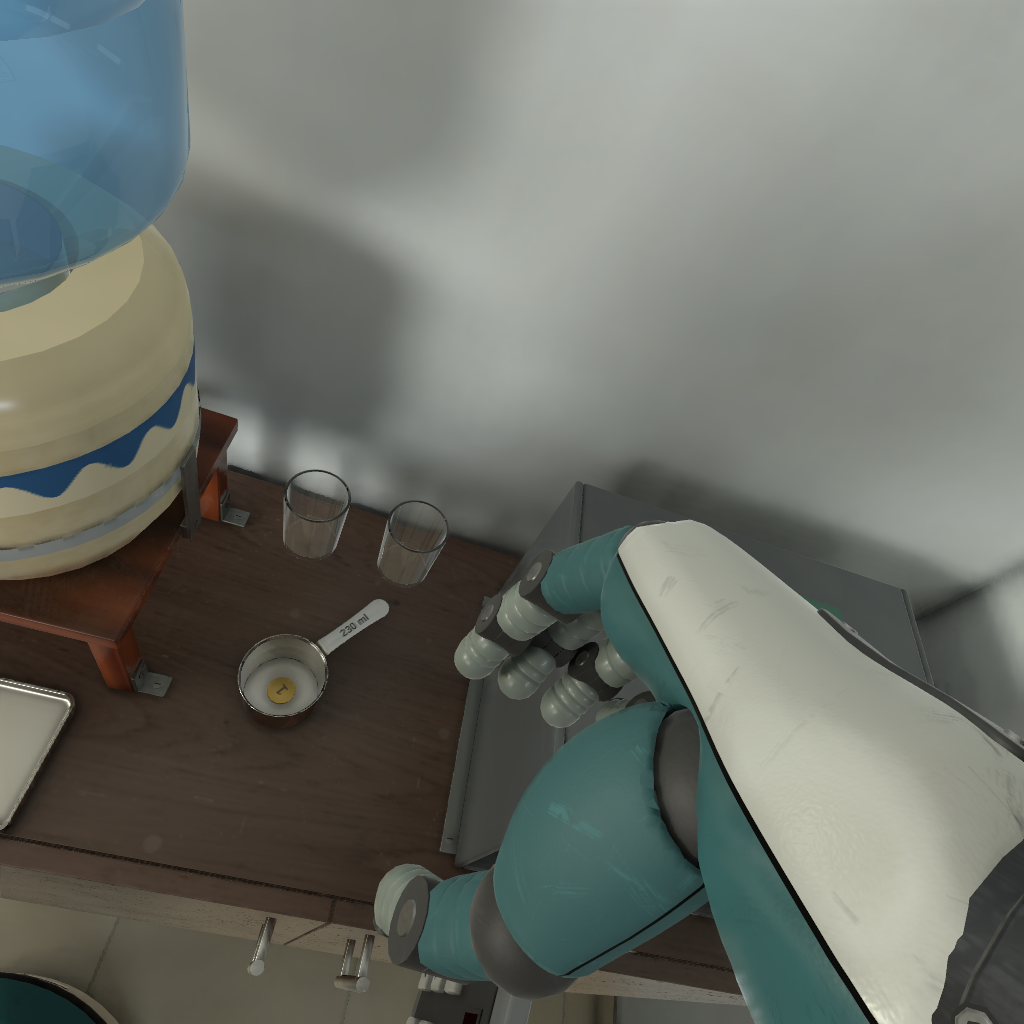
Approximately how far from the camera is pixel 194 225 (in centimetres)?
52.5

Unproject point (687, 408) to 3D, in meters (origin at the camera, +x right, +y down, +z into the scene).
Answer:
(0.167, -0.098, 0.612)

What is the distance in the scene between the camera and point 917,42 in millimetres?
374

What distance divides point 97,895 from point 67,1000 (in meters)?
0.440

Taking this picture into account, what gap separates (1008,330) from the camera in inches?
20.01

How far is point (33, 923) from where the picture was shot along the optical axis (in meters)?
1.077

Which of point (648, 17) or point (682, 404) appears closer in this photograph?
point (648, 17)

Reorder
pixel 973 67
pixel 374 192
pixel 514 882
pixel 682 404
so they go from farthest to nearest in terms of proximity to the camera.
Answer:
pixel 682 404, pixel 374 192, pixel 973 67, pixel 514 882

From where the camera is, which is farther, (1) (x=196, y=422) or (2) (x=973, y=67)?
(1) (x=196, y=422)

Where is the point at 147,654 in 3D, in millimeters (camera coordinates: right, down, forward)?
(-352, 137, 621)

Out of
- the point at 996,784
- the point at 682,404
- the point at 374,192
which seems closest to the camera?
the point at 996,784

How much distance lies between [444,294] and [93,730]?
493 millimetres

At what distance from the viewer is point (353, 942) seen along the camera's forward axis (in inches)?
27.82

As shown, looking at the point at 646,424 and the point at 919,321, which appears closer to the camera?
the point at 919,321

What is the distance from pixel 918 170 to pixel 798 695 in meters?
0.485

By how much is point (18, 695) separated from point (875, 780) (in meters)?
0.698

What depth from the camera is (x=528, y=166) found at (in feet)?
1.495

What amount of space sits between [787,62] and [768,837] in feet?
1.518

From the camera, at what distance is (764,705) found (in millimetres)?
83

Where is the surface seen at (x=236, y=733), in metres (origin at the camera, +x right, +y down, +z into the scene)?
(-0.261, 0.210, 0.609)

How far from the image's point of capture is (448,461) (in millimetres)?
715

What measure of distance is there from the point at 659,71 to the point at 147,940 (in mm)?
1434

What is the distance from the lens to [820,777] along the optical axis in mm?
72
